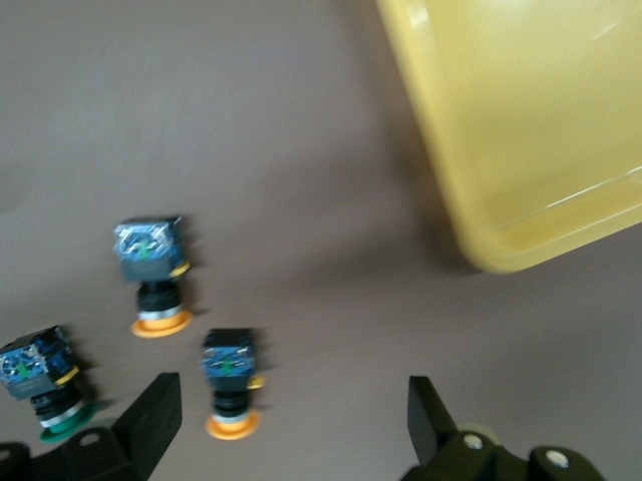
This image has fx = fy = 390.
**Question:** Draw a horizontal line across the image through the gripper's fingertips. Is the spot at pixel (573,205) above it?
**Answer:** yes

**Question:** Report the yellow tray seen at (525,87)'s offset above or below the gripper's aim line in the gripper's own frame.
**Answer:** 15.2 centimetres up

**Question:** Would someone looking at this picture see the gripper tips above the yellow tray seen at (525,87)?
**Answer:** no

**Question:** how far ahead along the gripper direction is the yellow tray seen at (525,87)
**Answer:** about 11.2 centimetres

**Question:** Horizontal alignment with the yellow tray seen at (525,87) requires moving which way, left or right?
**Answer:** right

